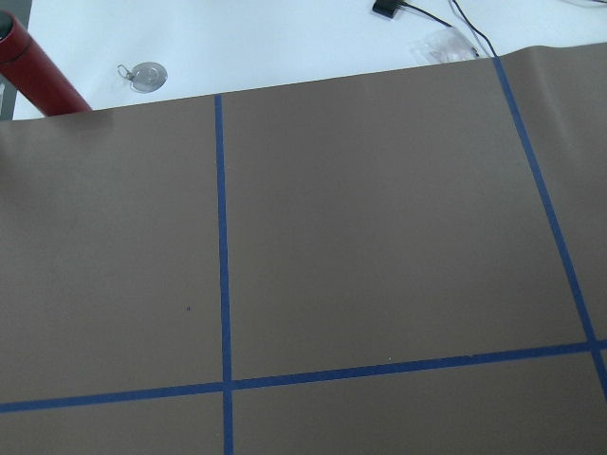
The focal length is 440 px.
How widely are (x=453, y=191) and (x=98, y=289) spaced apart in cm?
45.6

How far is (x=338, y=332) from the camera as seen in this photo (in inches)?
19.67

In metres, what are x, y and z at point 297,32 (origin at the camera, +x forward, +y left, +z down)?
(0.790, 0.011, -0.353)

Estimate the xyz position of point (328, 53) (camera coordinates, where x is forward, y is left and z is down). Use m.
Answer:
(0.767, -0.044, -0.306)

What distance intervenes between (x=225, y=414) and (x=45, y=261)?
0.985 ft

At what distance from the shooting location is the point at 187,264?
541 millimetres

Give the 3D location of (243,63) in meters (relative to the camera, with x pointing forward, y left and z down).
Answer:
(0.773, 0.106, -0.292)

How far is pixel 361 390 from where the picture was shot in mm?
476

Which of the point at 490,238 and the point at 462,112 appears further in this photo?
the point at 462,112

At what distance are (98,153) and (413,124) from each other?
0.432 m

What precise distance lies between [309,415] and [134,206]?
0.340 metres

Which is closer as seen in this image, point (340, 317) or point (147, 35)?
point (340, 317)

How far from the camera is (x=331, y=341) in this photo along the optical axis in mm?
496

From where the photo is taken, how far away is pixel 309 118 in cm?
60.3

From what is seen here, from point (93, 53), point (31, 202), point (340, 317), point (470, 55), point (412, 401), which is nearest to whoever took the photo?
point (412, 401)

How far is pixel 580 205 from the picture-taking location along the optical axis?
0.533 meters

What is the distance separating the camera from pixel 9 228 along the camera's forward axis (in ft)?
1.890

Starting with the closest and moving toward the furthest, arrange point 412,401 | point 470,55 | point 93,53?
point 412,401, point 470,55, point 93,53

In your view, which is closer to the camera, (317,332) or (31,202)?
(317,332)

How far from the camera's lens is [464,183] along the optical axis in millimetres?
553

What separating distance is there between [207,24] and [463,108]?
0.500 meters

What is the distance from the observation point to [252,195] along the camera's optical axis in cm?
56.8

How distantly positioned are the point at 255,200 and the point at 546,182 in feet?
1.197
